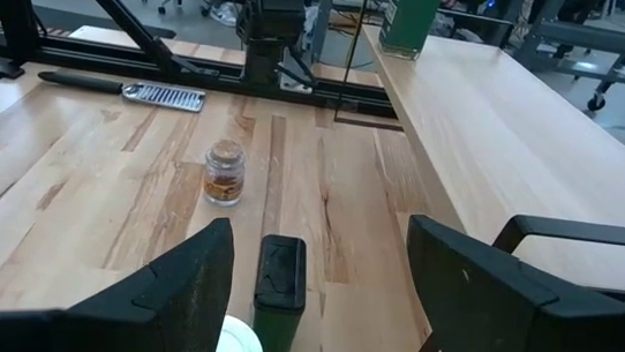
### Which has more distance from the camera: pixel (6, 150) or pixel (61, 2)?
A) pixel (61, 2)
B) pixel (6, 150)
A

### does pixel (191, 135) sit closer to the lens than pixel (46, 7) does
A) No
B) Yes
B

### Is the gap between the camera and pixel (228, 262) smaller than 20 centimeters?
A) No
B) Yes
B

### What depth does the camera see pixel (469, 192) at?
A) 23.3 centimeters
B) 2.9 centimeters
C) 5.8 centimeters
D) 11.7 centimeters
A

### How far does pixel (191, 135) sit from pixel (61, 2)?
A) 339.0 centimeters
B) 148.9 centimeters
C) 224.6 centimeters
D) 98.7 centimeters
A

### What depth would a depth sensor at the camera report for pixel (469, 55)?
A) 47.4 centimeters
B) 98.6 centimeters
A

